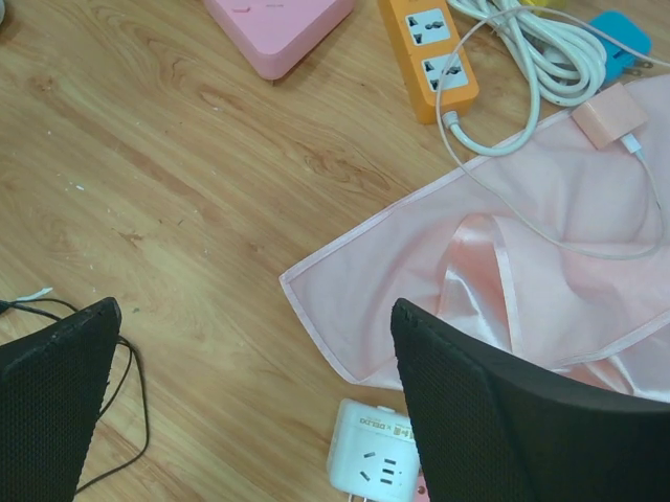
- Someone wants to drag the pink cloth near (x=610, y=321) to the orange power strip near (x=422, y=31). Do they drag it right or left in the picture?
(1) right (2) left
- 2
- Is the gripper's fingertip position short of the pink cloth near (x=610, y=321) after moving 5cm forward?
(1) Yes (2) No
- 1
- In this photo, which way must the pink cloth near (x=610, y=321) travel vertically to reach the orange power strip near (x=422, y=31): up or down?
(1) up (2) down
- 1
